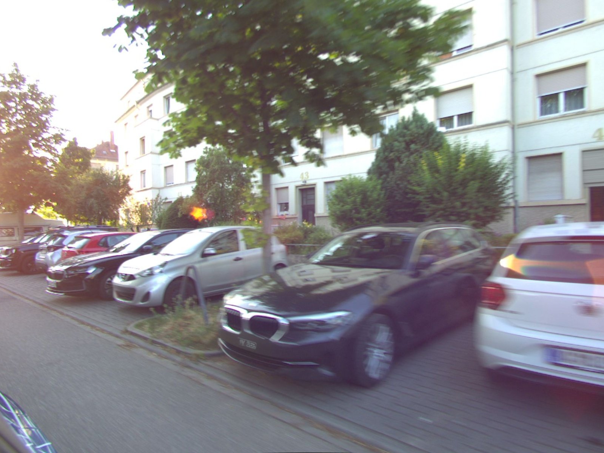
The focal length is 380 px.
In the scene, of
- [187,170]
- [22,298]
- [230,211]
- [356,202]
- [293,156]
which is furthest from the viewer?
[187,170]

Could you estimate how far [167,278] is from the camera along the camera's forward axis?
21.8ft

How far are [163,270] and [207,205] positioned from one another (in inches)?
546

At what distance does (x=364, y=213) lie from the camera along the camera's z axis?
12.0 meters

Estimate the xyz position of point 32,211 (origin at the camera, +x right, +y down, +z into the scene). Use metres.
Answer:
(-12.81, -0.70, 18.27)

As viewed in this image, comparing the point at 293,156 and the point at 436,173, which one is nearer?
the point at 293,156

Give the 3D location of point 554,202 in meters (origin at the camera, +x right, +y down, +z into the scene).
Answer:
(9.22, -0.86, 13.49)

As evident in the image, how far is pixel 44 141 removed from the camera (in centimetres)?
1809

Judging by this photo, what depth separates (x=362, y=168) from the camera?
62.9ft

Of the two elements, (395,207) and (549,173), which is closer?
(395,207)

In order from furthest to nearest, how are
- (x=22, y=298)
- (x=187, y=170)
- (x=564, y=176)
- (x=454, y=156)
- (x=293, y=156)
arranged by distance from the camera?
(x=187, y=170) → (x=564, y=176) → (x=454, y=156) → (x=22, y=298) → (x=293, y=156)

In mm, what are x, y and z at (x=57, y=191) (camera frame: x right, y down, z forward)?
(-10690, -1482, 16791)

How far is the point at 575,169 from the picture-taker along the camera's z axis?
1309 cm

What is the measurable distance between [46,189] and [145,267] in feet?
43.0

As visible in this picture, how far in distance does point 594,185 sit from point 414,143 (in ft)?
22.1

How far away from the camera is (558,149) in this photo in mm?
13445

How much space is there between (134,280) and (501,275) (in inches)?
238

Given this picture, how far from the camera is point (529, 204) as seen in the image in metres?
14.0

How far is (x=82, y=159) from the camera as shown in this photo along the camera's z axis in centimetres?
4127

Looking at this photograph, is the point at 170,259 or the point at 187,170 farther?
the point at 187,170

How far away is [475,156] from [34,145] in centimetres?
1868

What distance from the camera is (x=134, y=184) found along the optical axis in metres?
36.1

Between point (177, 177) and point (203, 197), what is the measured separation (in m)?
12.2
